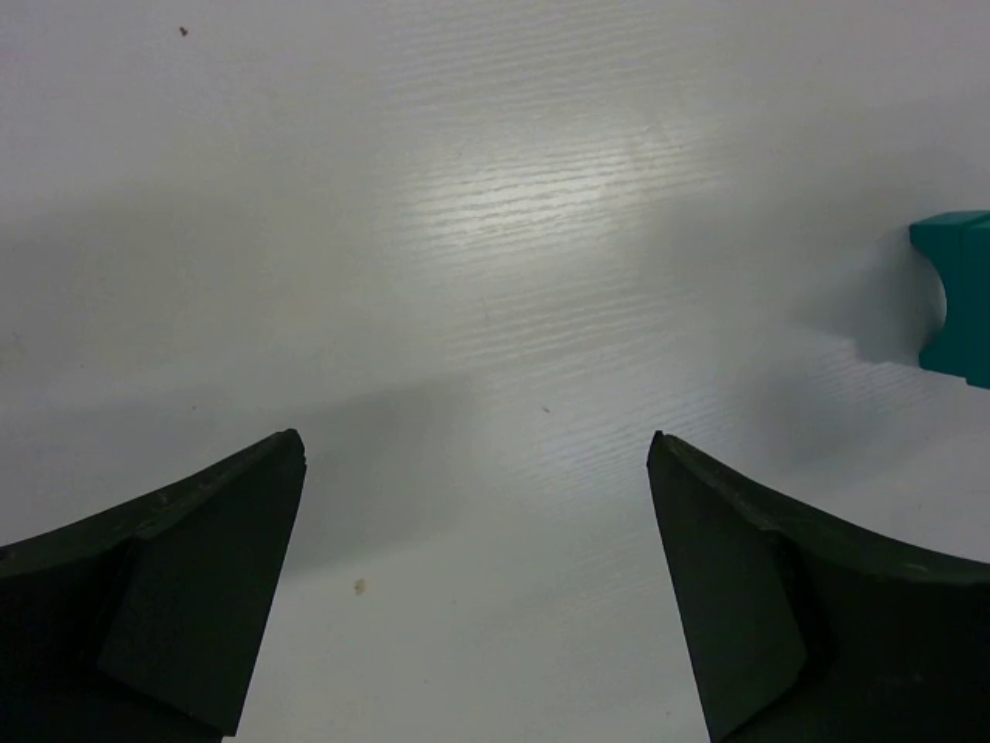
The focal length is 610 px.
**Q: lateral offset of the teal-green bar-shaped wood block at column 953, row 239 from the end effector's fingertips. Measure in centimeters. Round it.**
right 21 centimeters

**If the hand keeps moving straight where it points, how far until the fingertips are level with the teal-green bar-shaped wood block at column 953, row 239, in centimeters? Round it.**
14 centimeters

